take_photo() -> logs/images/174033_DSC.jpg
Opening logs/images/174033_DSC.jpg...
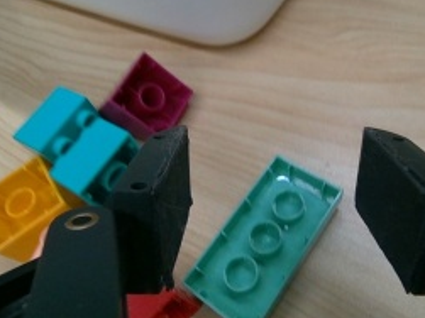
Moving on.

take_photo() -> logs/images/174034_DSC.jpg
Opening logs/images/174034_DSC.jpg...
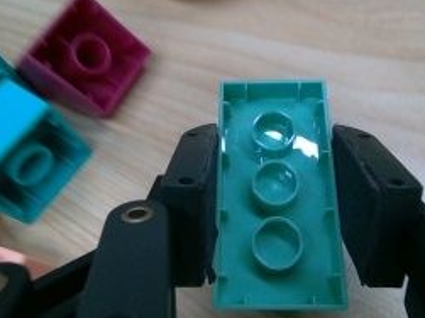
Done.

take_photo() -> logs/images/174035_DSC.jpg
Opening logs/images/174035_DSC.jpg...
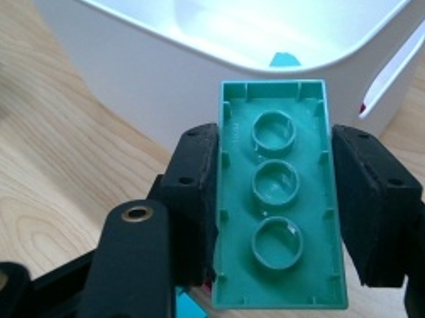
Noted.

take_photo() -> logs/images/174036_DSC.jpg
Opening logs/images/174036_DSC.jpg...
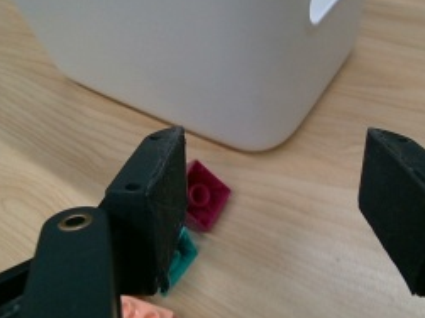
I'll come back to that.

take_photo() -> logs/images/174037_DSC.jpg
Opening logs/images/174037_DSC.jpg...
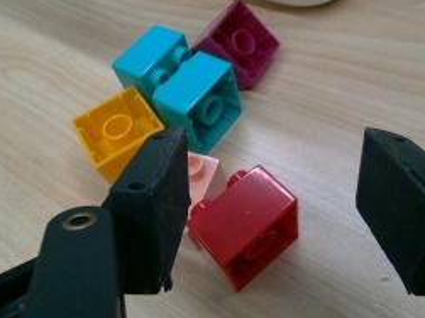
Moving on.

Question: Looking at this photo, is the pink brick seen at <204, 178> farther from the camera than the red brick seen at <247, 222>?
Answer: yes

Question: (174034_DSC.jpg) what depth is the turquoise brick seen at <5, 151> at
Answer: Roughly 10.4 cm.

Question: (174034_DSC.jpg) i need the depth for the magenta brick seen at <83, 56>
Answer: Approximately 13.4 cm.

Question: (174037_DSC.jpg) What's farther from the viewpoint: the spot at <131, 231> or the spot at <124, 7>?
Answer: Probably the spot at <124, 7>.

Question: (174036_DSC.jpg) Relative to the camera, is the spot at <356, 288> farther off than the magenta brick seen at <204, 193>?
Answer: no

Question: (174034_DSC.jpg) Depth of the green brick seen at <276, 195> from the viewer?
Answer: Maybe 9.3 cm.

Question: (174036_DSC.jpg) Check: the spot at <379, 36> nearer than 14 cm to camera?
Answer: no

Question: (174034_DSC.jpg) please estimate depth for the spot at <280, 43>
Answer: 14.7 cm.

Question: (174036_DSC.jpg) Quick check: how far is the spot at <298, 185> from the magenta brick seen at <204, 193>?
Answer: Close to 6.3 cm.

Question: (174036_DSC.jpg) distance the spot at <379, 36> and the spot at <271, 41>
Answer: Roughly 19.3 cm.

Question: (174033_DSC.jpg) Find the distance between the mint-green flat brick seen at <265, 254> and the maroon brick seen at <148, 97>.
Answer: Somewhere around 9.7 cm.

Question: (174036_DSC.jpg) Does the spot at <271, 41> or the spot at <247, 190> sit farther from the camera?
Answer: The spot at <247, 190> is farther.

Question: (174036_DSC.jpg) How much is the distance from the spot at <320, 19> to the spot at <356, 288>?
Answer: My estimate is 15.1 cm.

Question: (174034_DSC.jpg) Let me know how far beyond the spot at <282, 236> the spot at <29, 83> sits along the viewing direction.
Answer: The gap is 4.7 cm.

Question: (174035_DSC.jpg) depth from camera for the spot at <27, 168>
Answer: Depth: 32.8 cm.

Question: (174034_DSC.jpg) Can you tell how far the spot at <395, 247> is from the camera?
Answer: Roughly 7.2 cm.

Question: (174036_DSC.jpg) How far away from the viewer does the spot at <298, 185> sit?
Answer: It's roughly 23.9 cm from the lens.

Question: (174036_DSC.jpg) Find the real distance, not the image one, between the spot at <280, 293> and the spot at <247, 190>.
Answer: That's roughly 7.0 cm.

